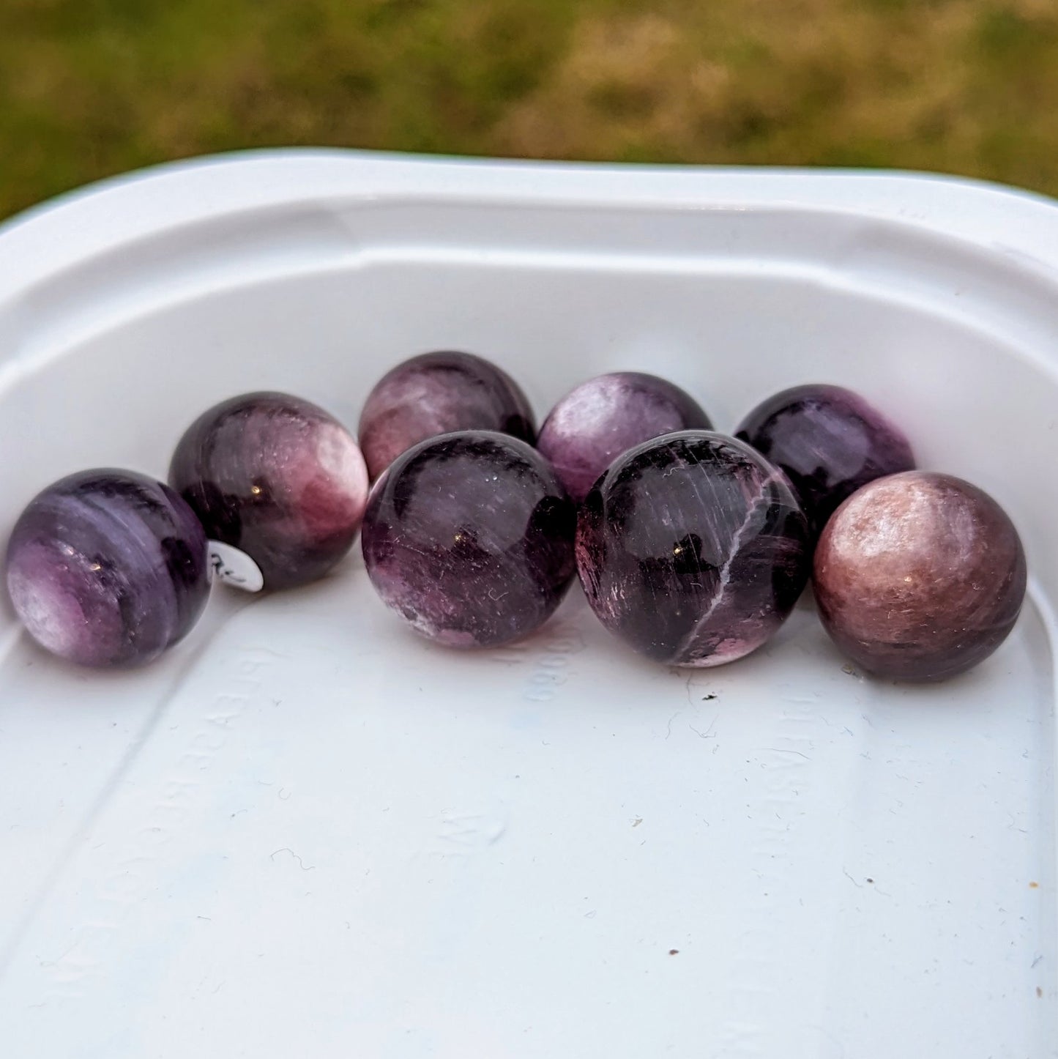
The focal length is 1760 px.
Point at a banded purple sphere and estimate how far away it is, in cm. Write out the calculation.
Location: (693, 548)
Opposite edges: (627, 453), (758, 646)
Size in pixels = sqrt((758 - 627)^2 + (646 - 453)^2) = 233 px
True size: about 2.6 cm
Depth = focal length * true size / size in pixels = 1760 * 2.6 / 233 = 19.6 cm
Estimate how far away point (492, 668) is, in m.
0.212
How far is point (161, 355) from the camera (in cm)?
23.3
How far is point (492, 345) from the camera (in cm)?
23.9
